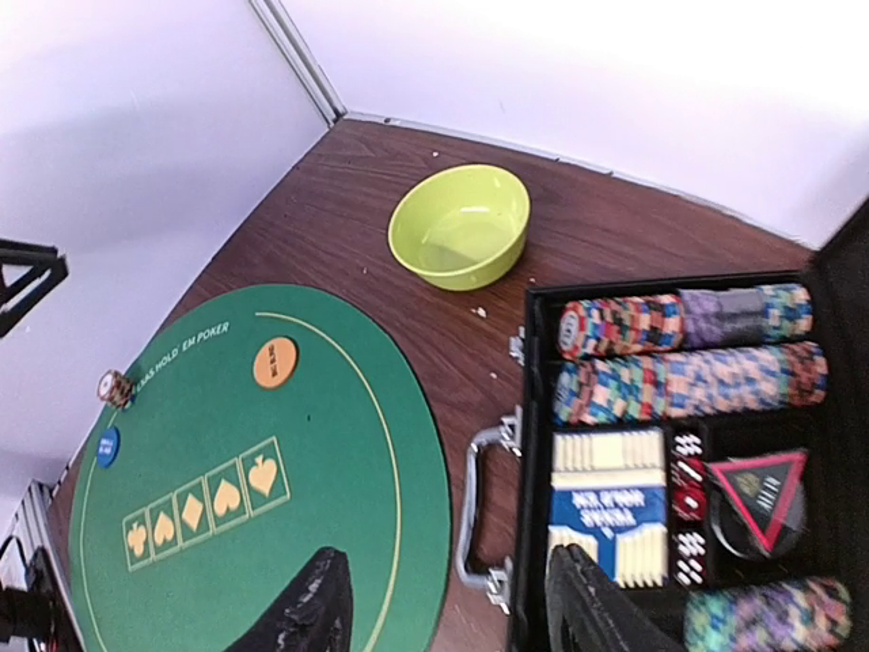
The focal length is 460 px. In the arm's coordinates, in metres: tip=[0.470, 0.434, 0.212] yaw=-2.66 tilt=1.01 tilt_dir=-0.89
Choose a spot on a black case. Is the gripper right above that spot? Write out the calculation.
Black case: at (831, 428)
Spot straight below the gripper: (549, 575)
Offset right in the picture ≈ 0.183 m
Offset up in the picture ≈ 0.048 m
Picture right, in the arm's axes = (cos(yaw), sin(yaw)) = (cos(-2.66), sin(-2.66)) = (-0.886, -0.463)
Picture up, in the arm's axes = (-sin(yaw), cos(yaw)) = (0.463, -0.886)
Move = offset right * picture right + offset up * picture up = 0.183 * (-0.886, -0.463) + 0.048 * (0.463, -0.886) = (-0.140, -0.127) m
Target = tip + move = (0.470, 0.434) + (-0.140, -0.127) = (0.330, 0.307) m
Distance to move = sqrt((-0.140)^2 + (-0.127)^2) = 0.189 m
Lined up (within 0.02 m)? 0.189 >= 0.02, so no
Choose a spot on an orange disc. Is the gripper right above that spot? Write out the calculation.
Orange disc: at (276, 360)
Spot straight below the gripper: (549, 575)
Offset right in the picture ≈ -0.221 m
Offset up in the picture ≈ 0.186 m
Picture right, in the arm's axes = (cos(yaw), sin(yaw)) = (cos(-2.66), sin(-2.66)) = (-0.886, -0.463)
Picture up, in the arm's axes = (-sin(yaw), cos(yaw)) = (0.463, -0.886)
Move = offset right * picture right + offset up * picture up = -0.221 * (-0.886, -0.463) + 0.186 * (0.463, -0.886) = (0.282, -0.062) m
Target = tip + move = (0.470, 0.434) + (0.282, -0.062) = (0.752, 0.372) m
Distance to move = sqrt(0.282^2 + (-0.062)^2) = 0.289 m
Lined up (within 0.02 m)? 0.289 >= 0.02, so no
